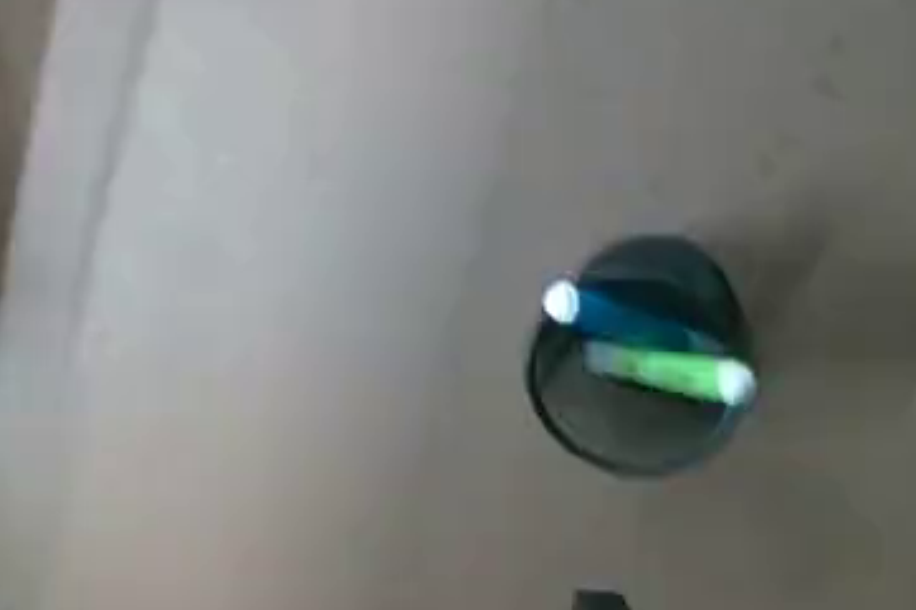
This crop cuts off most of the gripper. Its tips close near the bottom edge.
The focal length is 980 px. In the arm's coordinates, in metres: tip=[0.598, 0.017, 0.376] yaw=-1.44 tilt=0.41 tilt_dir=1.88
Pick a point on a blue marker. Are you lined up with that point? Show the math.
Blue marker: at (631, 317)
Going straight down, the gripper lands at: (618, 233)
Error right in the image: about 0.020 m
Error up in the image: about -0.019 m
Image right, in the arm's axes = (cos(yaw), sin(yaw)) = (cos(-1.44), sin(-1.44)) = (0.130, -0.991)
Image up, in the arm's axes = (-sin(yaw), cos(yaw)) = (0.991, 0.130)
Move = error right * image right + error up * image up = 0.020 * (0.130, -0.991) + (-0.019) * (0.991, 0.130) = (-0.016, -0.022) m
Goal = tip + move = (0.598, 0.017) + (-0.016, -0.022) = (0.582, -0.005) m
Length of the move = sqrt((-0.016)^2 + (-0.022)^2) = 0.027 m
Lined up (within 0.02 m)? 0.027 >= 0.02, so no
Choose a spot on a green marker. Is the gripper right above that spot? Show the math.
Green marker: at (669, 373)
Going straight down, the gripper lands at: (618, 233)
Error right in the image: about 0.036 m
Error up in the image: about -0.043 m
Image right, in the arm's axes = (cos(yaw), sin(yaw)) = (cos(-1.44), sin(-1.44)) = (0.130, -0.991)
Image up, in the arm's axes = (-sin(yaw), cos(yaw)) = (0.991, 0.130)
Move = error right * image right + error up * image up = 0.036 * (0.130, -0.991) + (-0.043) * (0.991, 0.130) = (-0.038, -0.041) m
Goal = tip + move = (0.598, 0.017) + (-0.038, -0.041) = (0.560, -0.024) m
Length of the move = sqrt((-0.038)^2 + (-0.041)^2) = 0.056 m
Lined up (within 0.02 m)? 0.056 >= 0.02, so no
